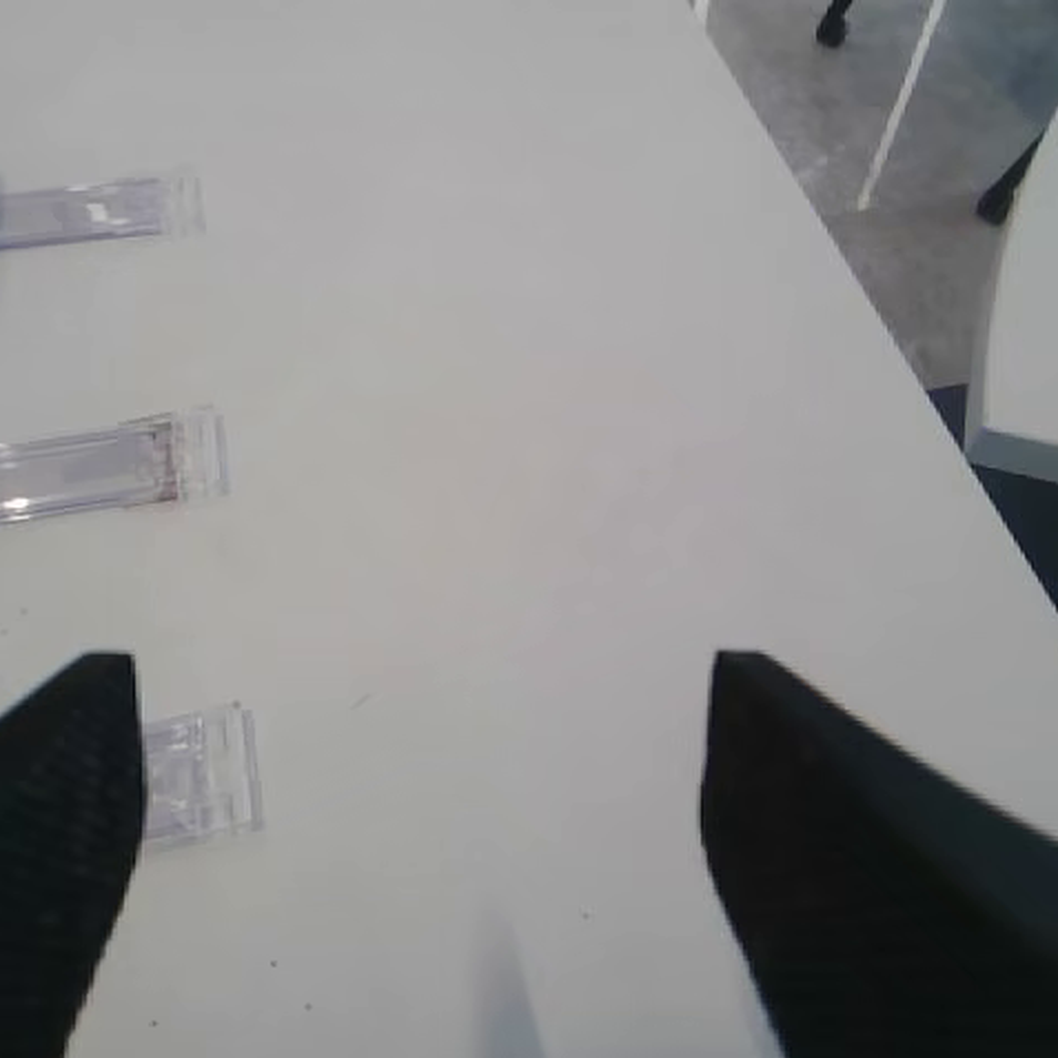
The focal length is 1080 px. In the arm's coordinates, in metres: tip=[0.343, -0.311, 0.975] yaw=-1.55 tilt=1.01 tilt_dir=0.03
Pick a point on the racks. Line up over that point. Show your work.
Racks: at (45, 471)
Spot straight below the gripper: (431, 1054)
Error right in the image ≈ -0.140 m
Error up in the image ≈ 0.193 m
Image right, in the arm's axes = (cos(yaw), sin(yaw)) = (cos(-1.55), sin(-1.55)) = (0.021, -1.000)
Image up, in the arm's axes = (-sin(yaw), cos(yaw)) = (1.000, 0.021)
Move = error right · image right + error up · image up = -0.140 · (0.021, -1.000) + 0.193 · (1.000, 0.021) = (0.190, 0.144) m
Goal = tip + move = (0.343, -0.311) + (0.190, 0.144) = (0.533, -0.167) m
Length of the move = √(0.190² + 0.144²) = 0.238 m
Lined up to begin with (within 0.02 m)? 0.238 ≥ 0.02, so no
